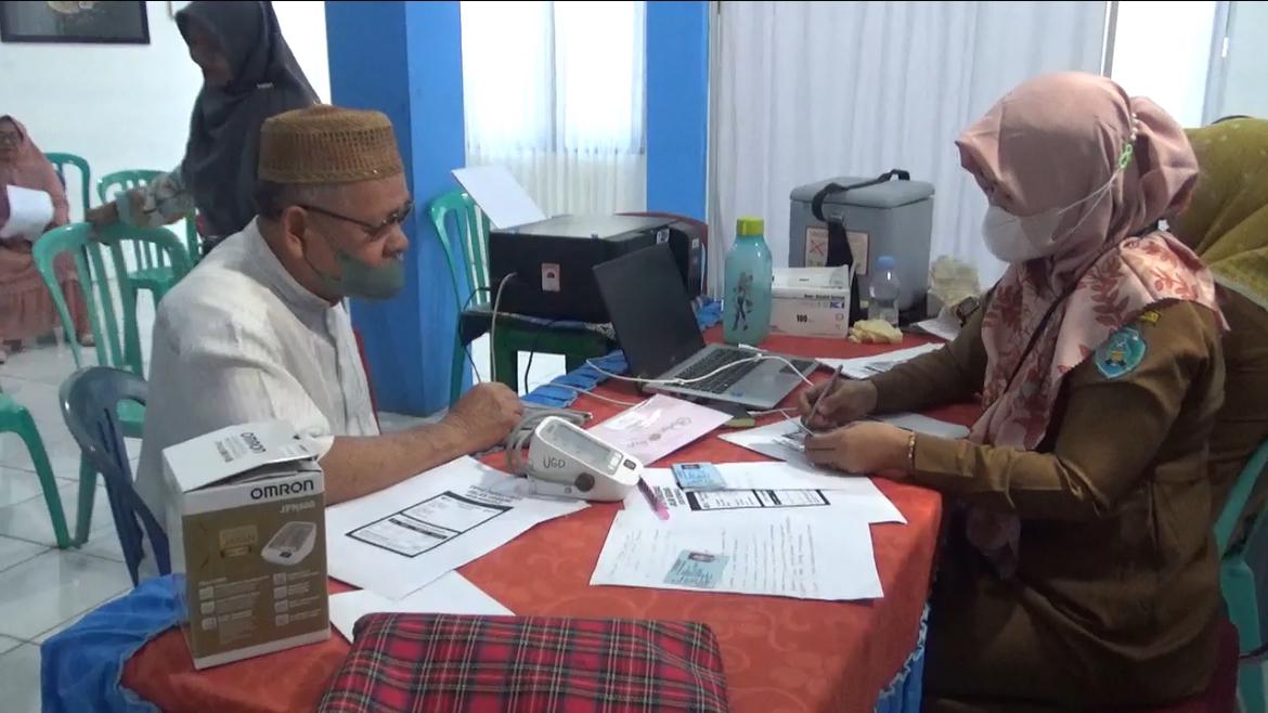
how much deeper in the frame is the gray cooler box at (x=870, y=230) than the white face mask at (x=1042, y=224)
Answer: 2.2 feet.
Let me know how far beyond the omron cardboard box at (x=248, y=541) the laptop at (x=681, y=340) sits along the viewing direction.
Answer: 2.6 feet.
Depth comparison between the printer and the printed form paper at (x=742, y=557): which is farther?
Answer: The printer.
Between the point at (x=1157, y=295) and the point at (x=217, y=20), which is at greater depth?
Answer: The point at (x=217, y=20).
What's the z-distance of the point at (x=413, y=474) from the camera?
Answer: 5.0 feet.
